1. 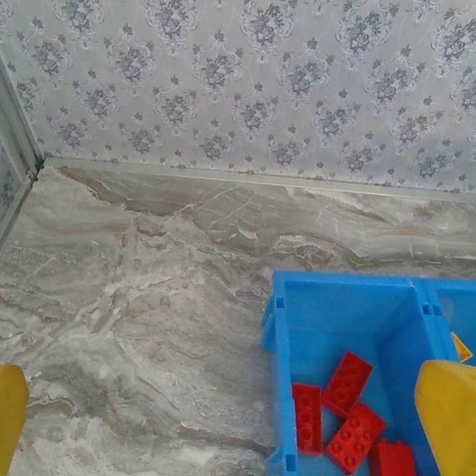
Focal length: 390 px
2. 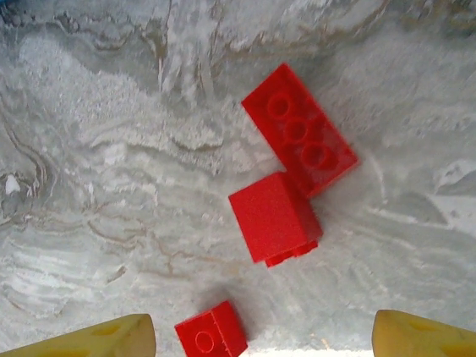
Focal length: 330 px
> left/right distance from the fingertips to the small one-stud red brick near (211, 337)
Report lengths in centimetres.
3.0 centimeters to the left
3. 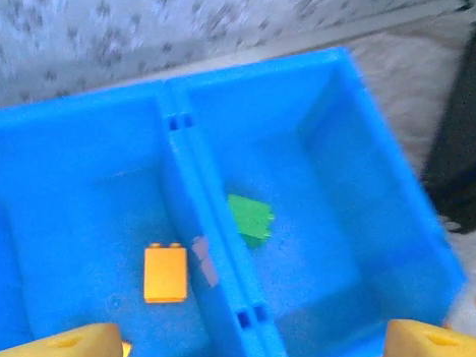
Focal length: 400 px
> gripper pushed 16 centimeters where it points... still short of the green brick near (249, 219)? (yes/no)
Yes
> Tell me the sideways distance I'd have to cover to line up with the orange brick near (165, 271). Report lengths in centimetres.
6.6 centimeters to the left
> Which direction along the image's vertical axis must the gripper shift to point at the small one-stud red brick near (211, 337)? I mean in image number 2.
Down
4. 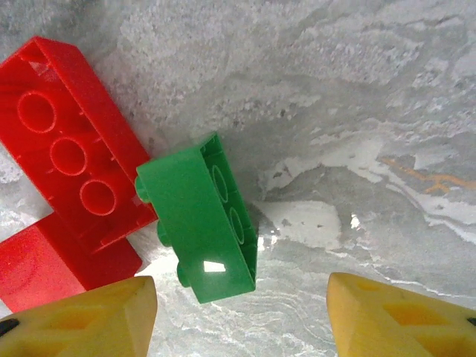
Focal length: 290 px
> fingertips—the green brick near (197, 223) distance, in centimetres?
Approx. 2.8 centimeters
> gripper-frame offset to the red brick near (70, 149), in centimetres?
5.6 centimeters to the left, 4.0 centimeters up, 2.0 centimeters forward
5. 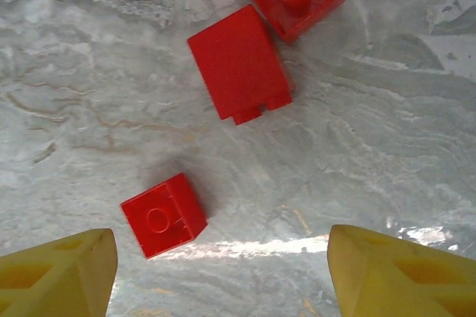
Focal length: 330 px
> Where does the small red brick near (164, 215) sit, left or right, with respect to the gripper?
Left
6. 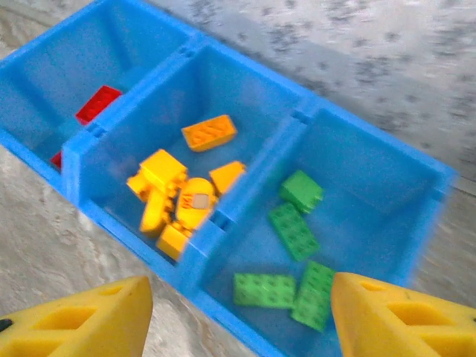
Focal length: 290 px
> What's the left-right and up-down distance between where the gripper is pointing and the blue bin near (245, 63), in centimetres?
0.8 centimeters to the right, 5.0 centimeters up
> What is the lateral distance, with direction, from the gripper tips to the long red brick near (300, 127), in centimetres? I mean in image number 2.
2.0 centimeters to the right
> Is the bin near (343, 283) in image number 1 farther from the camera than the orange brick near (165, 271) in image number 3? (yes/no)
Yes
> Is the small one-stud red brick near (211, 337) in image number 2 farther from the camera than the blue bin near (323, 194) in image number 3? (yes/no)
No
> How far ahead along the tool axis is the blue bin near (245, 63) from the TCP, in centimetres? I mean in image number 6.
Approx. 28.3 centimeters
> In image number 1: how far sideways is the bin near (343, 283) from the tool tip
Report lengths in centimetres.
12.5 centimeters to the right
